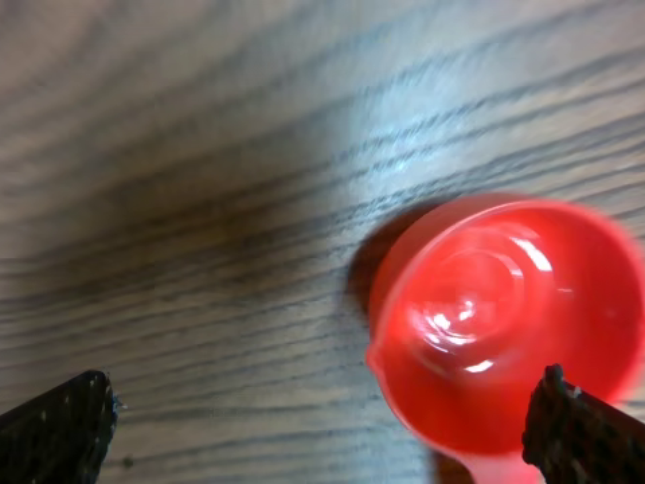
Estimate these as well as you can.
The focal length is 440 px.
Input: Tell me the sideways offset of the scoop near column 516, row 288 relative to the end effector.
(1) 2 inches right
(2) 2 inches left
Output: 1
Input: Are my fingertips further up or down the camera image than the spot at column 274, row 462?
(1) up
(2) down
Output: 1
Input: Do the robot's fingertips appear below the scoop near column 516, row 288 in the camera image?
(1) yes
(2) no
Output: 1
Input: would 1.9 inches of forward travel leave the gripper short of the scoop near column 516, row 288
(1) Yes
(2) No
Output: 2
